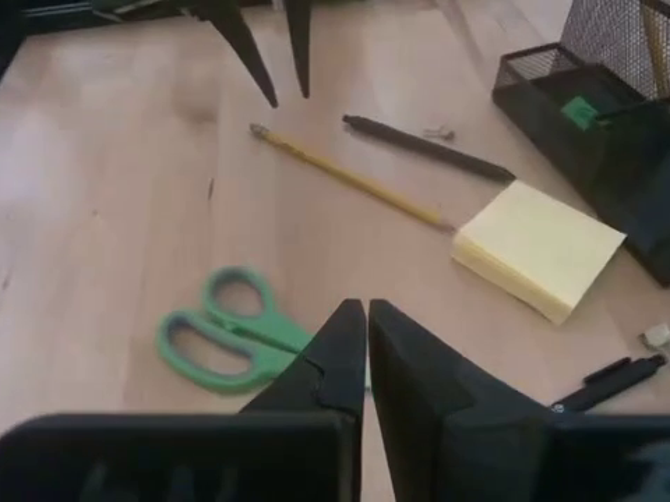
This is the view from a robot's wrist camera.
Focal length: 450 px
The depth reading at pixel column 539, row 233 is 11.2 inches.
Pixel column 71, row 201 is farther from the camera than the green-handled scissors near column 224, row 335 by 3.4 inches.
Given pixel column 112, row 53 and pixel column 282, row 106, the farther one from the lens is pixel column 112, row 53.
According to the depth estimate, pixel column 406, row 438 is 3.1 inches from the camera.
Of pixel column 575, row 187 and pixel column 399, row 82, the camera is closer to pixel column 575, row 187.
